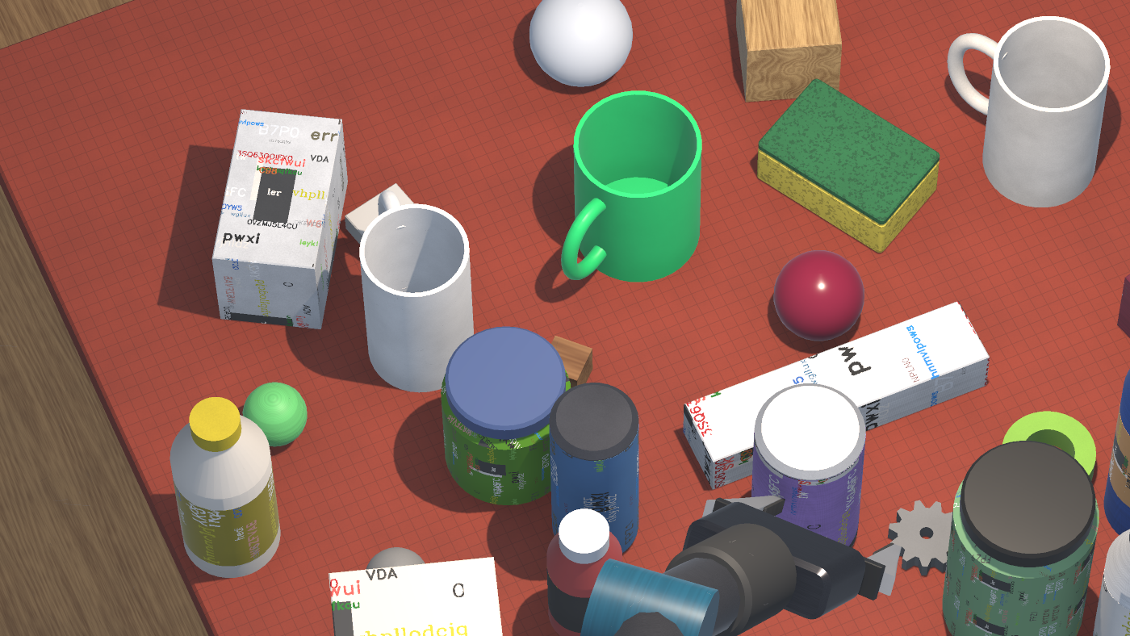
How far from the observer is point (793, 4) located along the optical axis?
3.085 m

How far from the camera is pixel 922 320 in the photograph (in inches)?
117.73

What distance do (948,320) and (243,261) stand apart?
438 mm

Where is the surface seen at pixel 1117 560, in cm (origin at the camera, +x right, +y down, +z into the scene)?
(32.3, 14.2, 281.5)

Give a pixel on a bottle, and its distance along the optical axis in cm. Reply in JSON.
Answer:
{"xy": [225, 491], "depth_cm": 285.6}

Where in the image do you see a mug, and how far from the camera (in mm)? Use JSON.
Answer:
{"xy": [415, 292], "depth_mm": 3029}

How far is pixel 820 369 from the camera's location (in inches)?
117.04

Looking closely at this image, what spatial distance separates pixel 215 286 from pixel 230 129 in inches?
5.87

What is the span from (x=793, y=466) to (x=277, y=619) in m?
0.336

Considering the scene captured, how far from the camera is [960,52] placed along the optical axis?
304.7 centimetres

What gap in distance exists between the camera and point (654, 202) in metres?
2.971

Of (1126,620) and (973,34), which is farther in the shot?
(973,34)

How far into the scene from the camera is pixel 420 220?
2957mm

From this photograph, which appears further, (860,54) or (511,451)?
(860,54)

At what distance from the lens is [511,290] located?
3048mm

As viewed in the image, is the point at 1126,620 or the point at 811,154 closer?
the point at 1126,620

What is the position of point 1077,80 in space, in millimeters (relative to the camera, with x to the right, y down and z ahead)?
(325, -151, 3060)

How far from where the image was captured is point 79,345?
3035 millimetres

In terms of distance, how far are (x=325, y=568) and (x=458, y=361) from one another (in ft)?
0.510
